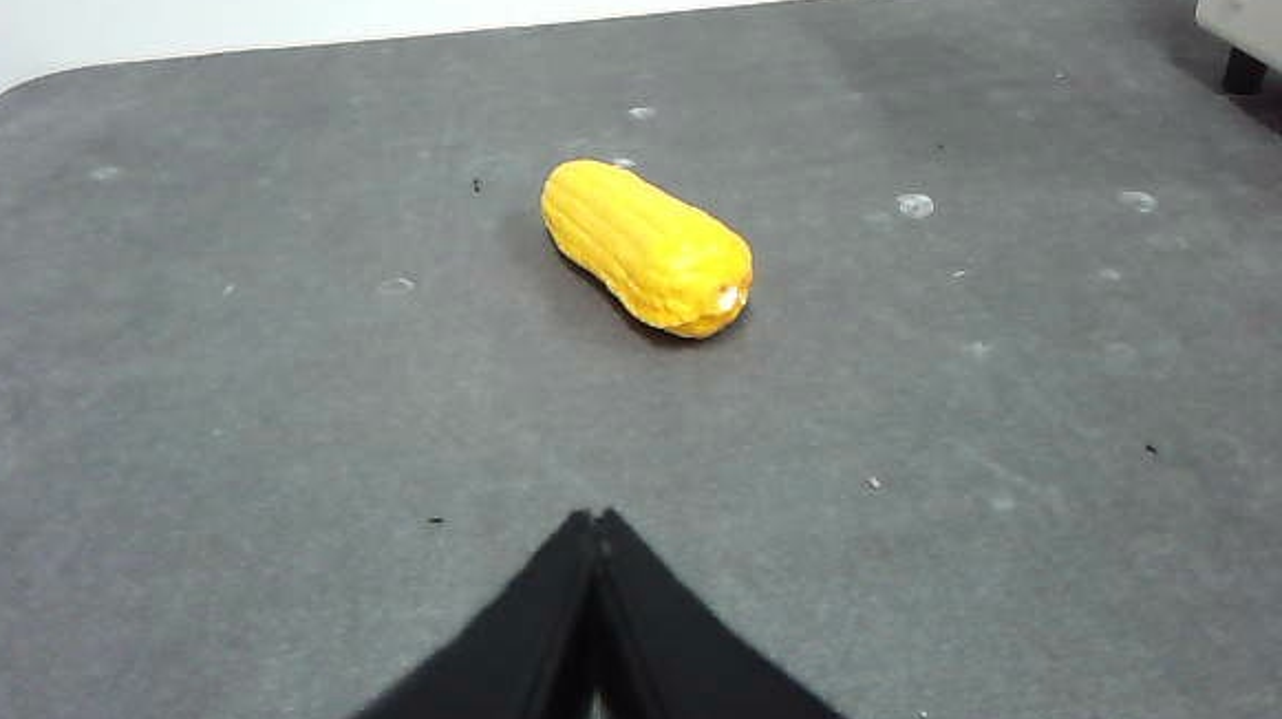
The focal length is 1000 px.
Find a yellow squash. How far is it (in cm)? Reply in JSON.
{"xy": [660, 252], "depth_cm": 35.7}
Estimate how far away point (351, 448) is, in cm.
33.6
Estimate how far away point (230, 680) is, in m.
0.261
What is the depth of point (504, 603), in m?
0.102
